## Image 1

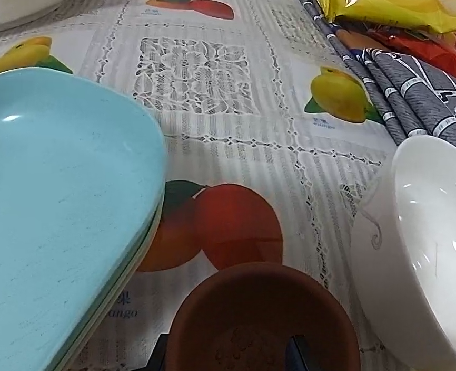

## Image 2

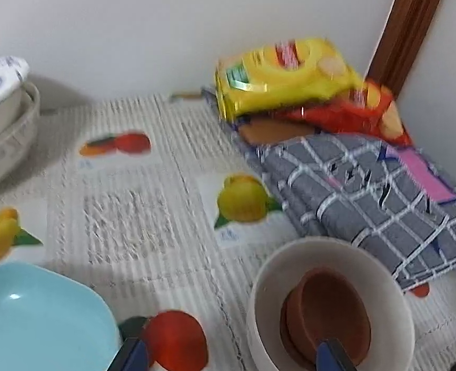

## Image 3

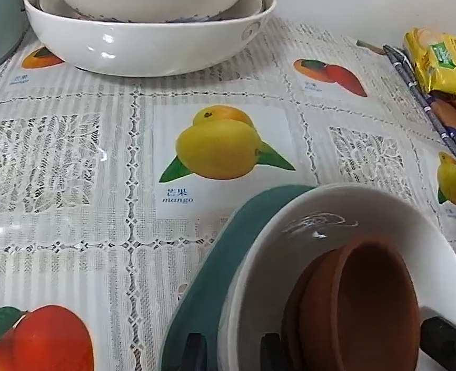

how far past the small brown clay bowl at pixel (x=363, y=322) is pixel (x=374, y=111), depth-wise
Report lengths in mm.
around 175 millimetres
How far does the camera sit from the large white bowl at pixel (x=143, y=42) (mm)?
around 173 millimetres
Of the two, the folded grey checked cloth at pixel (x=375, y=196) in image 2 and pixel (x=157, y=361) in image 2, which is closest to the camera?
pixel (x=157, y=361) in image 2
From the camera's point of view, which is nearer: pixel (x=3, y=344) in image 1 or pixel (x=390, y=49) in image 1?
pixel (x=3, y=344) in image 1
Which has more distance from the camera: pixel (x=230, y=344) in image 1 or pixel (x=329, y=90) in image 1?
pixel (x=329, y=90) in image 1
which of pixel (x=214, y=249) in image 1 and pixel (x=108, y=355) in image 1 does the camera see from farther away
pixel (x=214, y=249) in image 1
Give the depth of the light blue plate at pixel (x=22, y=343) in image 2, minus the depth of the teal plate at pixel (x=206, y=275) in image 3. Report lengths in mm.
44 millimetres
